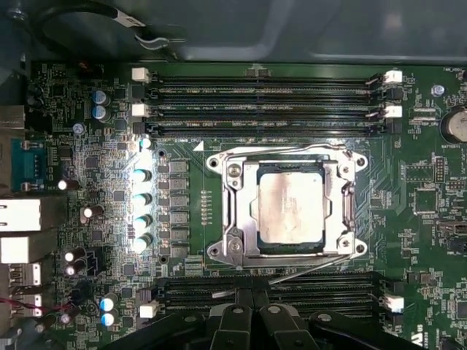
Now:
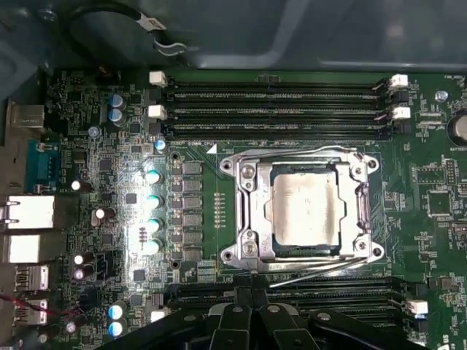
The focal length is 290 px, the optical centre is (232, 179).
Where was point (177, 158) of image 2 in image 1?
[164, 155]
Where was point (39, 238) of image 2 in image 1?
[28, 240]
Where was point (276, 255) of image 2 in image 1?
[261, 252]
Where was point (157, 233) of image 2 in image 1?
[146, 230]
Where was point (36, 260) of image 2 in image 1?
[26, 261]
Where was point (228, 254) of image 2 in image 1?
[214, 250]
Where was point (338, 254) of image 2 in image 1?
[321, 251]
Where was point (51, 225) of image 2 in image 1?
[39, 228]
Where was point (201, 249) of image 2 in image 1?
[188, 245]
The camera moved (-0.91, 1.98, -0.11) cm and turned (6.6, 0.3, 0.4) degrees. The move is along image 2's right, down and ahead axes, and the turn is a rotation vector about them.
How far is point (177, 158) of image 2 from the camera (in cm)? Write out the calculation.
In image 1: (164, 155)
Lens distortion: small
Without the rotation = (164, 155) rotated by (-6.6, -0.3, -0.4) degrees = (163, 189)
Disparity in y = 189 - 158 = 31 px
Pixels from centre = 189 - 179 = 10 px
Depth = (focal length * move down - pixels from centre * move ahead) / disparity = (290 * 1.98 - 10 * (-0.11)) / 31 = (574.2 - (-1.1)) / 31 = 575.3 / 31 = 18.6 cm
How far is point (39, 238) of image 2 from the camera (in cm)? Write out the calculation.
In image 1: (28, 240)
Lens distortion: small
Without the rotation = (28, 240) rotated by (-6.6, -0.3, -0.4) degrees = (20, 278)
Disparity in y = 278 - 238 = 40 px
Pixels from centre = 278 - 179 = 99 px
Depth = (focal length * move down - pixels from centre * move ahead) / disparity = (290 * 1.98 - 99 * (-0.11)) / 40 = (574.2 - (-10.89)) / 40 = 585.09 / 40 = 14.6 cm
